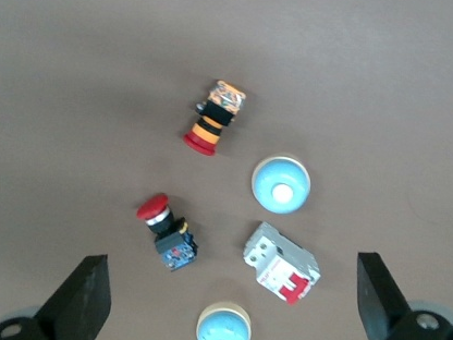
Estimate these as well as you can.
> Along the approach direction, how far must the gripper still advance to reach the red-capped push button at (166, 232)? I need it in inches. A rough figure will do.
11
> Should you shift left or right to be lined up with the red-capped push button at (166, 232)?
left
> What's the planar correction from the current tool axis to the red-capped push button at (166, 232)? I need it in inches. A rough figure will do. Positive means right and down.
-4, 4
